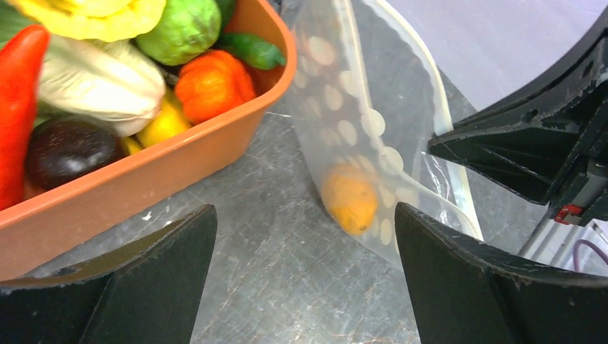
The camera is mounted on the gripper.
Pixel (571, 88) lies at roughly 13.7 centimeters from the camera.
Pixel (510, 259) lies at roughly 8.3 centimeters from the camera.
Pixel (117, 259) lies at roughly 8.4 centimeters from the camera.
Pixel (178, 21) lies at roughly 23.5 centimeters from the camera.
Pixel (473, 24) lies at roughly 58.7 centimeters from the camera.
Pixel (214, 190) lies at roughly 38.4 centimeters from the camera.
